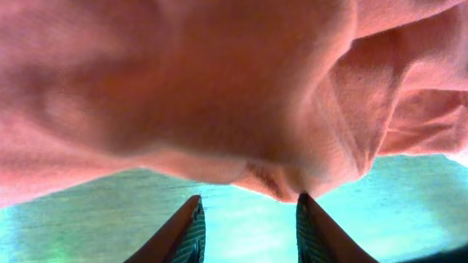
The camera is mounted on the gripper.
[request] How close are the fingertips to the fabric located at column 248, row 70, distance-wise? Tell me briefly.
[reply] About 5 cm straight-line.
